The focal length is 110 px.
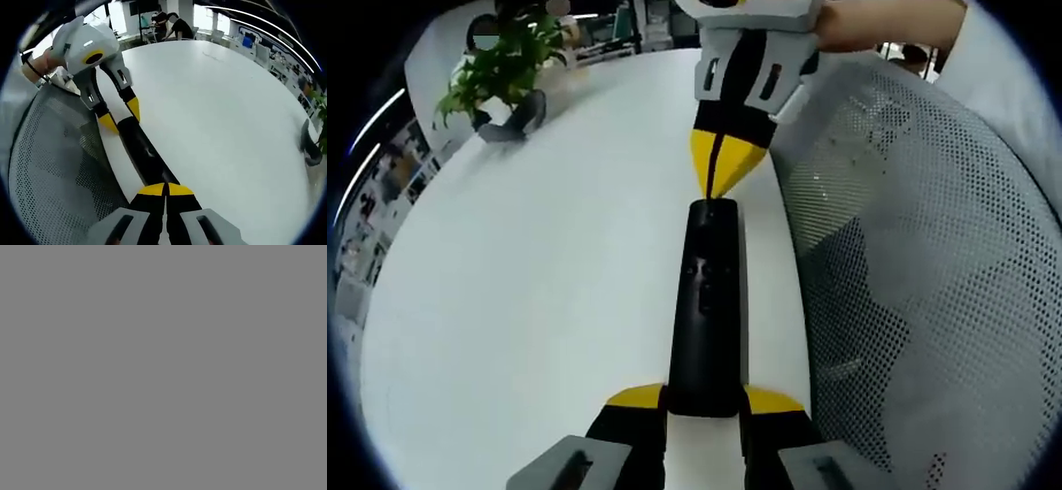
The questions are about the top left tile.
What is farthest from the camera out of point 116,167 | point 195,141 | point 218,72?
point 218,72

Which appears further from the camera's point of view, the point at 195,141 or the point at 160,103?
the point at 160,103

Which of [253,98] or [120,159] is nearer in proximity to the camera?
[120,159]

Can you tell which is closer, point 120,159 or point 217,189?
point 217,189

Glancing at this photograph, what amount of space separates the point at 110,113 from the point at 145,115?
71mm

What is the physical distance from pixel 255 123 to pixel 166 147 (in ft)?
0.722

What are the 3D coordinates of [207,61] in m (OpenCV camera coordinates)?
(0.195, -0.307, 0.379)

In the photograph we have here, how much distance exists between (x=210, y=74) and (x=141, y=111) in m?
0.269

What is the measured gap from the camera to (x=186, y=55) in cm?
41.7

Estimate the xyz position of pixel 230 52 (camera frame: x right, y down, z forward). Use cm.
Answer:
(52.4, -61.9, 56.0)

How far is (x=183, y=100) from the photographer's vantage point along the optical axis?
9.16 inches

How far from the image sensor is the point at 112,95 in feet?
0.853

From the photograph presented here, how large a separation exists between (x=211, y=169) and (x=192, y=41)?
40.46 inches

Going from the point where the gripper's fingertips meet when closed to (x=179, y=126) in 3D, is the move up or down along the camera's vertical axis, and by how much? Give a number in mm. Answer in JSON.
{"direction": "up", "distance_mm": 62}

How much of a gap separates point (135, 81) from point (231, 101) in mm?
274

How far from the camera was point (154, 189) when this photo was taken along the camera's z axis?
0.089 meters

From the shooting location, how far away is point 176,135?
0.601ft

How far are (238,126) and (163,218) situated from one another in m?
0.215

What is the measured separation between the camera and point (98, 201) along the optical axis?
0.112 meters

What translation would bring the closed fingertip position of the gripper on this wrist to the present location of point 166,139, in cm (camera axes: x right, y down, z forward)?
(-0.7, -4.1, 5.3)

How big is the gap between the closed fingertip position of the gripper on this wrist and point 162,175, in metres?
0.018

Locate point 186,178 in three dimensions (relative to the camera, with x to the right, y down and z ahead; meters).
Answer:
(0.032, 0.070, 0.143)

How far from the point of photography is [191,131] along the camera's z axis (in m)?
0.187

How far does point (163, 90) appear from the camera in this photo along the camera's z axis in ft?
0.843

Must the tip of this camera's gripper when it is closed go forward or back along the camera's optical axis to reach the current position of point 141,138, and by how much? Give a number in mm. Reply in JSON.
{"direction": "forward", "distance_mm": 47}

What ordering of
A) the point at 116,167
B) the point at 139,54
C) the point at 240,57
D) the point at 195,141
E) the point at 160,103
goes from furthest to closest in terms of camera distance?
1. the point at 240,57
2. the point at 139,54
3. the point at 160,103
4. the point at 195,141
5. the point at 116,167

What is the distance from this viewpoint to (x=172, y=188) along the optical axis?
0.292 ft
